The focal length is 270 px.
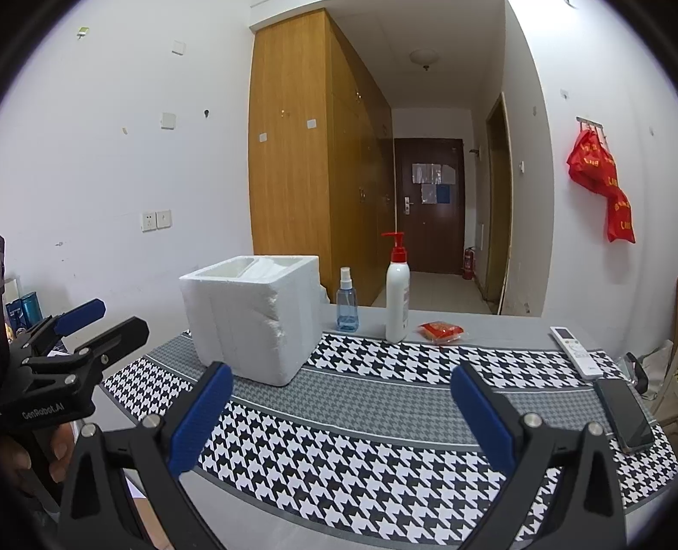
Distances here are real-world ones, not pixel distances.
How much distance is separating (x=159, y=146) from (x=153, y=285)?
693 millimetres

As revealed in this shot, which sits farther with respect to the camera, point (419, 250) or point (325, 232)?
point (419, 250)

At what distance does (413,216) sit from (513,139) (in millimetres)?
2277

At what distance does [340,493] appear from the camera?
0.607 feet

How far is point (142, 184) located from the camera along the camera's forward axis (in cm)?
92.6

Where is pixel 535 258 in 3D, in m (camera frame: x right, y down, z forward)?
(1.176, -0.117, 1.263)

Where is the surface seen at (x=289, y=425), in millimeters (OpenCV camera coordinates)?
(-61, 182, 278)

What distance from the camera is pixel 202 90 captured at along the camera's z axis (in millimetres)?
1114

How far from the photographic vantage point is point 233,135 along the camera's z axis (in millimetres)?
1442

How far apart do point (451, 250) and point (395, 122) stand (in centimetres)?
213.6

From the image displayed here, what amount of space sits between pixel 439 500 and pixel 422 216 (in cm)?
386.5

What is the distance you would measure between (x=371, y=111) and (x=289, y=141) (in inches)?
53.61

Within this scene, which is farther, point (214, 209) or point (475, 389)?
point (214, 209)

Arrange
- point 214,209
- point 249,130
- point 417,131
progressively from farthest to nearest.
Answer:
1. point 417,131
2. point 249,130
3. point 214,209

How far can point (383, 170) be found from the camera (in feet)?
9.828

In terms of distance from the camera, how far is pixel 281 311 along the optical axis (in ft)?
1.107

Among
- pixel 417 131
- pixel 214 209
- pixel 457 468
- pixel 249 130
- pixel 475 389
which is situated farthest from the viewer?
pixel 417 131

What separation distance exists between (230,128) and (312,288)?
5.039 feet

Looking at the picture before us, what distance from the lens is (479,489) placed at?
0.162 meters

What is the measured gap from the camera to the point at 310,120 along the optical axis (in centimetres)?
141.9

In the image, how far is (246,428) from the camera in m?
0.270

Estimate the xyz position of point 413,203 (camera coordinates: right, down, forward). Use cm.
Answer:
(109.4, -106.3, 369.8)

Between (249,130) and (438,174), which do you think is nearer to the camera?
(249,130)
